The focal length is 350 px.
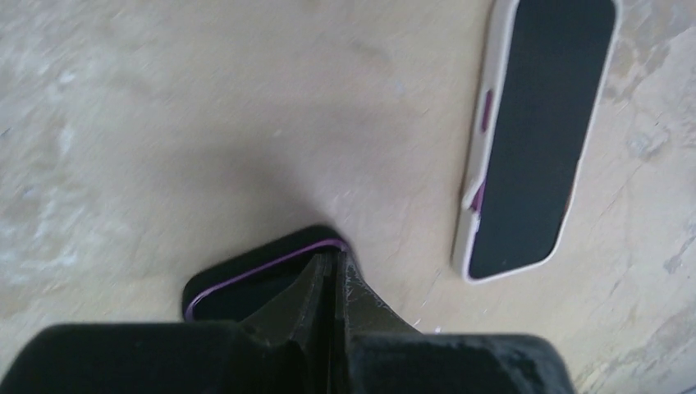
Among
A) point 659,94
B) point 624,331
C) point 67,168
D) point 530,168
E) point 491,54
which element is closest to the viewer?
point 67,168

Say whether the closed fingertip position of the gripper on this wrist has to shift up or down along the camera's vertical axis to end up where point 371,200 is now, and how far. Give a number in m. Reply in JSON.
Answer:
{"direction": "up", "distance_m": 0.025}

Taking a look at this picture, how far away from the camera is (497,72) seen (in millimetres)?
153

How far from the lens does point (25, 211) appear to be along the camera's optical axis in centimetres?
11.4

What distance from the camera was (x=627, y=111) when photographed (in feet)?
0.708

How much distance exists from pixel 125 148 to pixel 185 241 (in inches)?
1.60

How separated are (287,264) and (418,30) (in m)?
0.110

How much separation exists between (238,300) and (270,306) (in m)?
0.062

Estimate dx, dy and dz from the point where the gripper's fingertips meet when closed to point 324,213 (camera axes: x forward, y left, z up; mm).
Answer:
(10, 5, 19)

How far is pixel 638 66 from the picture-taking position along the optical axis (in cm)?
20.4

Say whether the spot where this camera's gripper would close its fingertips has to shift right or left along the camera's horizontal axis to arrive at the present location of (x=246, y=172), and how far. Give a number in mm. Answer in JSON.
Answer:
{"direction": "left", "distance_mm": 34}

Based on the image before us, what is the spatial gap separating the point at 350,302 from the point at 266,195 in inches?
2.79

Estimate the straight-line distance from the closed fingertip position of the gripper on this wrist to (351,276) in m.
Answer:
0.038

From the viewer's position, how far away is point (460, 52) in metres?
0.154

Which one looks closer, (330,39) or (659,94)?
(330,39)

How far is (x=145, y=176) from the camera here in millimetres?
124

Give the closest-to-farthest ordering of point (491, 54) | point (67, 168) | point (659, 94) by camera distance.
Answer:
point (67, 168), point (491, 54), point (659, 94)

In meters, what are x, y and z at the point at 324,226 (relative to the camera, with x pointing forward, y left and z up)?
(0.160, 0.013, -0.012)

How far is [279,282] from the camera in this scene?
0.147 meters

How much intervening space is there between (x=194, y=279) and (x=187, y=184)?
4.1 centimetres

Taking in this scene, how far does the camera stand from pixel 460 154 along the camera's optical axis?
0.177m

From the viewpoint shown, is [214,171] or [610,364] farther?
[610,364]

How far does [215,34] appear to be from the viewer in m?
0.116

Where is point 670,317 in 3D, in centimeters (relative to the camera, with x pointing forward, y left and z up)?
(37.5, -34.1, -12.5)

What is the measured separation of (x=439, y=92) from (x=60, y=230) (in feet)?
0.511

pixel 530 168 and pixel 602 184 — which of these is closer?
pixel 530 168

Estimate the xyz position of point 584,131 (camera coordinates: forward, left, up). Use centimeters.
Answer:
(18.9, -12.5, 3.7)
